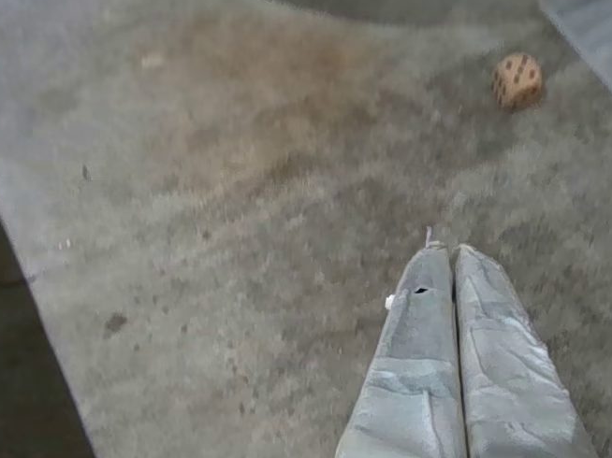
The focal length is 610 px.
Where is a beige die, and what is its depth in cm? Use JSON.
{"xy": [518, 70], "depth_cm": 75.0}
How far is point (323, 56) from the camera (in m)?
0.794
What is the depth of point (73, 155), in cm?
72.5
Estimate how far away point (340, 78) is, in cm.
78.5
